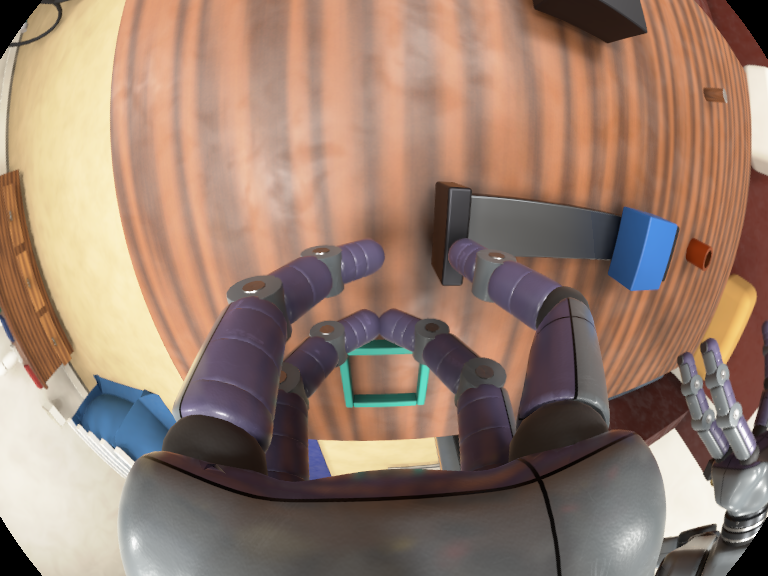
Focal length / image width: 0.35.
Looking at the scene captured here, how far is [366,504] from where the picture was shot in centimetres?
2.4

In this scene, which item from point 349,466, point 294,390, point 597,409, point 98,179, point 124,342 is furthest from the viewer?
point 349,466

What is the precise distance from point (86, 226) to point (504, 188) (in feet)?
6.487

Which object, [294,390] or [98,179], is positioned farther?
[98,179]

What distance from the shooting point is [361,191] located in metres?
0.171

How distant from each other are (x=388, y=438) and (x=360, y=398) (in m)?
0.096

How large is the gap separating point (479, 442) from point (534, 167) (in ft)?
0.600

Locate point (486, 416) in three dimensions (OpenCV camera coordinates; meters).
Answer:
(0.038, 0.048, 0.088)

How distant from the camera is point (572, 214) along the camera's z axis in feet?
0.563

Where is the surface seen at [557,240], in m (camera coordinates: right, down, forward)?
(0.138, -0.038, 0.182)

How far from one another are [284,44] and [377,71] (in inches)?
2.68

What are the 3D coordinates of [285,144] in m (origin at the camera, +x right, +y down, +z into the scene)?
(-0.065, -0.095, 0.153)

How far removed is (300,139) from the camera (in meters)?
0.152

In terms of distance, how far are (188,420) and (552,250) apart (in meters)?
0.234

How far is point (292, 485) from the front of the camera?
3.1cm

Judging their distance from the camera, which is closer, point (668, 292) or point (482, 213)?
point (482, 213)

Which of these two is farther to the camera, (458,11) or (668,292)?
(668,292)

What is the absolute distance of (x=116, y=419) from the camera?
116.2cm

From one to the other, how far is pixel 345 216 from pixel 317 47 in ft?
0.403

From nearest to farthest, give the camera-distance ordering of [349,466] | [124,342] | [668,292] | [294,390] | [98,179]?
[294,390], [668,292], [98,179], [124,342], [349,466]

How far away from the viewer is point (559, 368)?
0.166 ft

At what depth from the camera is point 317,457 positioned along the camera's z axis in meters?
1.732

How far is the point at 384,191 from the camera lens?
0.172m
